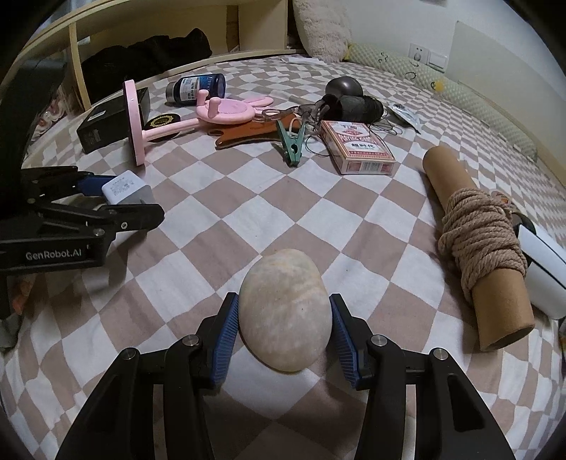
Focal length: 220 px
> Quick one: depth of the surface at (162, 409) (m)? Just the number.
0.072
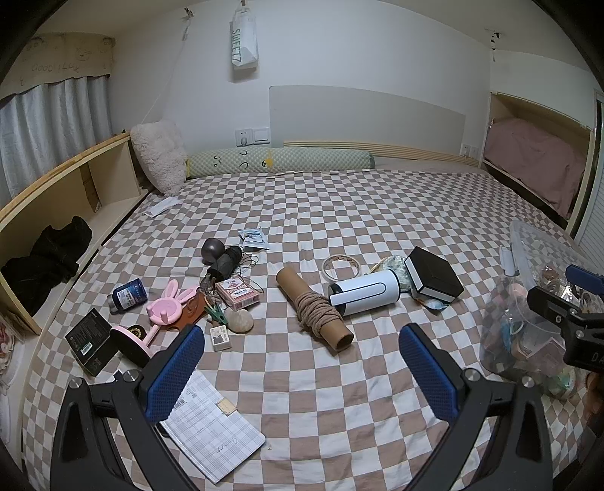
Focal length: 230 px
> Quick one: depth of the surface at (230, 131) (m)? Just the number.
0.971
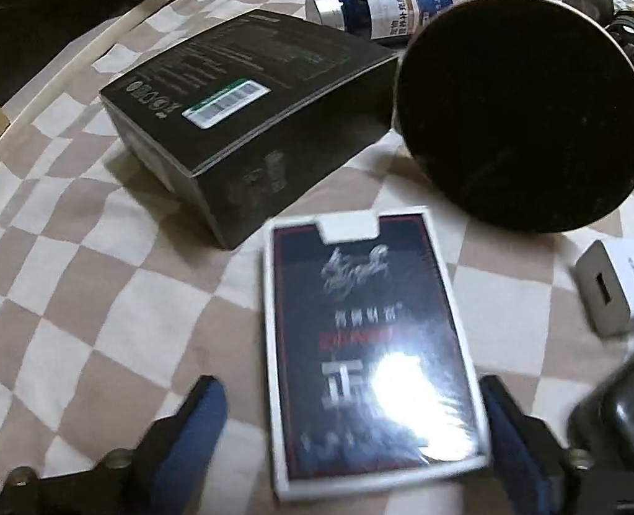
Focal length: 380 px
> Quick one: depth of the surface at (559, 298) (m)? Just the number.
0.123
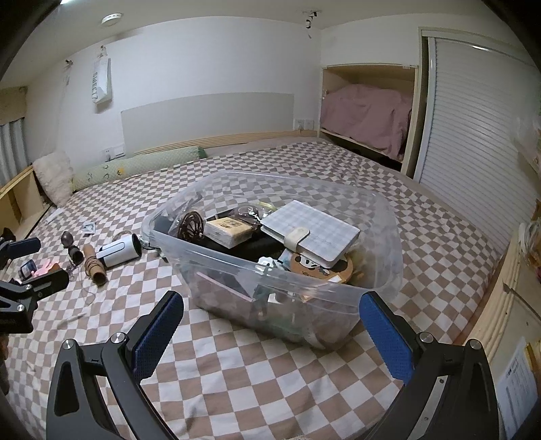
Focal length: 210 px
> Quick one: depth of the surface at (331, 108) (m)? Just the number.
1.250
